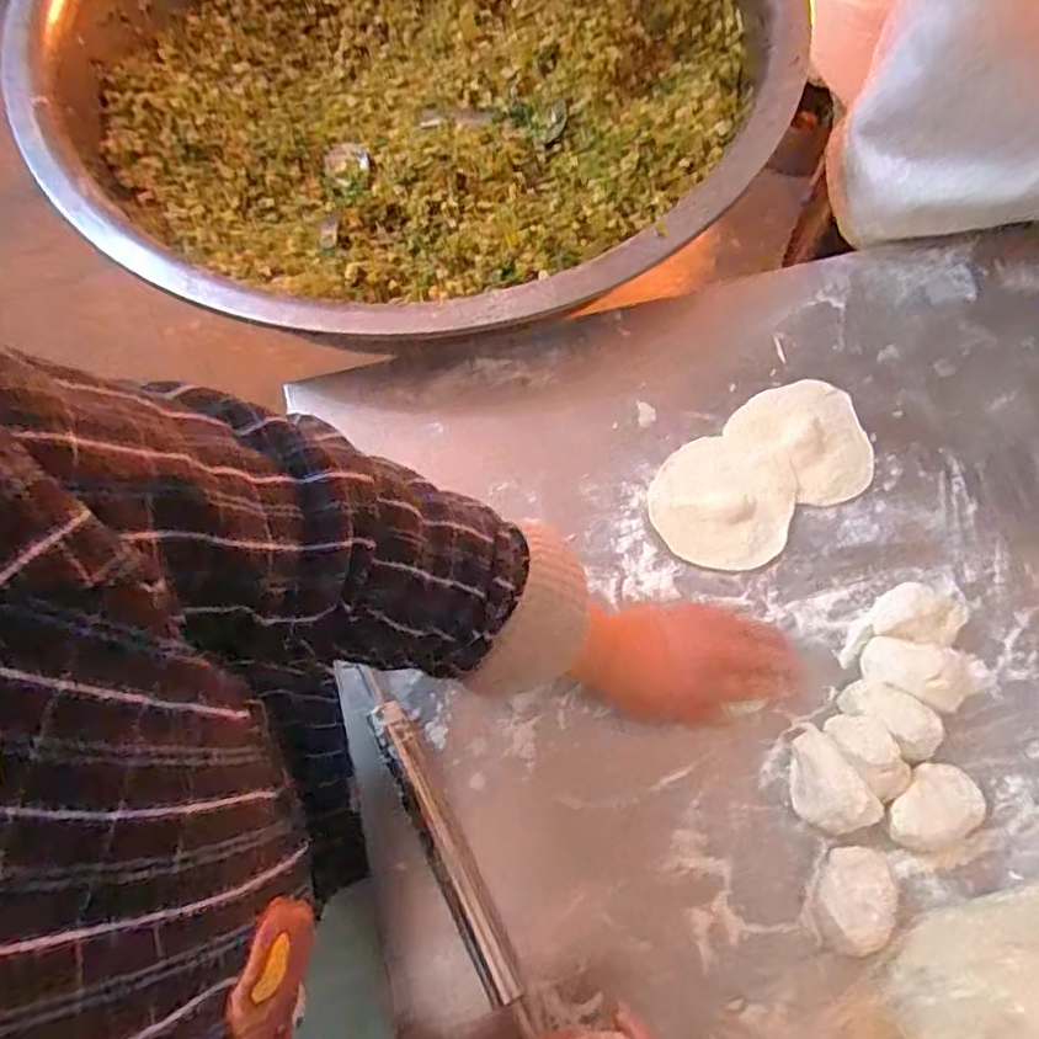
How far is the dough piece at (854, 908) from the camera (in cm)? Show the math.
Endpoints: (854, 845), (854, 957)
Physical span ≈ 7.3 cm
Span in pixels = 957 - 845 = 112 px
Focal length ≈ 690 px
Distance from the camera = focal length * physical span / span in pixels = 690 * 7.3 / 112 = 45.0 cm
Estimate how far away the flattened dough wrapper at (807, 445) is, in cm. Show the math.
Endpoints: (756, 394), (863, 492)
Physical span ≈ 11.7 cm
Span in pixels = sqrt((863 - 756)^2 + (492 - 394)^2) = 145 px
Distance from the camera = focal length * physical span / span in pixels = 690 * 11.7 / 145 = 55.7 cm
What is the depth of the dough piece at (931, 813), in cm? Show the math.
Endpoints: (888, 809), (987, 808)
Physical span ≈ 6.6 cm
Span in pixels = sqrt((987 - 888)^2 + (809 - 808)^2) = 99 px
Distance from the camera = focal length * physical span / span in pixels = 690 * 6.6 / 99 = 46.0 cm
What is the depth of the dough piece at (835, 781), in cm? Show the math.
Endpoints: (794, 738), (867, 828)
Physical span ≈ 7.9 cm
Span in pixels = sqrt((867 - 794)^2 + (828 - 738)^2) = 116 px
Distance from the camera = focal length * physical span / span in pixels = 690 * 7.9 / 116 = 47.0 cm
